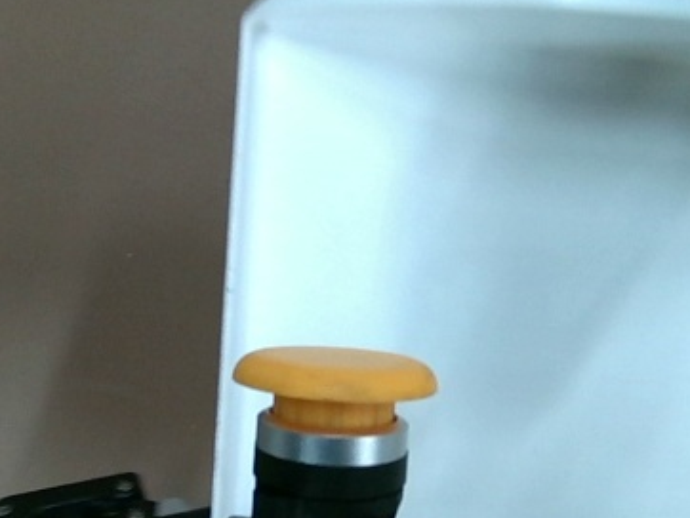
I'd like to know the distance between the drawer floor seen at (x=557, y=334) and the spot at pixel (x=687, y=383). I need it in m. -> 0.043
I'd like the distance from the camera to the drawer floor seen at (x=557, y=334). I need it in m. -> 0.237
which one closer to camera, the small yellow-capped push button seen at (x=330, y=406) or the spot at pixel (x=502, y=368)? -> small yellow-capped push button seen at (x=330, y=406)
